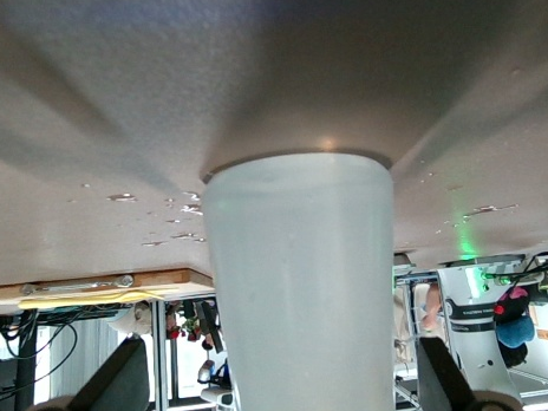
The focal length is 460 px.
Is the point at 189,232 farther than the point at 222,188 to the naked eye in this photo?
Yes

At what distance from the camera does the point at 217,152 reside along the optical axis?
14.0cm

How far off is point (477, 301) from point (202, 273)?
2.823ft

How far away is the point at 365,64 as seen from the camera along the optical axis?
0.09 m

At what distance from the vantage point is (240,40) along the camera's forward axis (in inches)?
3.15

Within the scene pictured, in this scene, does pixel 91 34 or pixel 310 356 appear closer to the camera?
pixel 91 34

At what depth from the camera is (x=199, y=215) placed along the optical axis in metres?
0.24

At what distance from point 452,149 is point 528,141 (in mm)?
27

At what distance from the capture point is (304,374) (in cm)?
14.3

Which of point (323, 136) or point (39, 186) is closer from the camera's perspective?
point (323, 136)

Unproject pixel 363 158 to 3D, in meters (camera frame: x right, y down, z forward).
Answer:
(0.030, -0.016, 0.152)

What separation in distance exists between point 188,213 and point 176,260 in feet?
0.77

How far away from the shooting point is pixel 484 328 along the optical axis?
1.18 m

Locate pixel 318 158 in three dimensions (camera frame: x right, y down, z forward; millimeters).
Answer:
(14, -15, 144)

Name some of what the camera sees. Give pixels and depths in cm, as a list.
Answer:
- sauce [301, 305]: 14.2 cm

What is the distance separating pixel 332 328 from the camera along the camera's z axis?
14.2cm

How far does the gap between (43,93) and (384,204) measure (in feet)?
0.36

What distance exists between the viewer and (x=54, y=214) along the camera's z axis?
0.676 ft
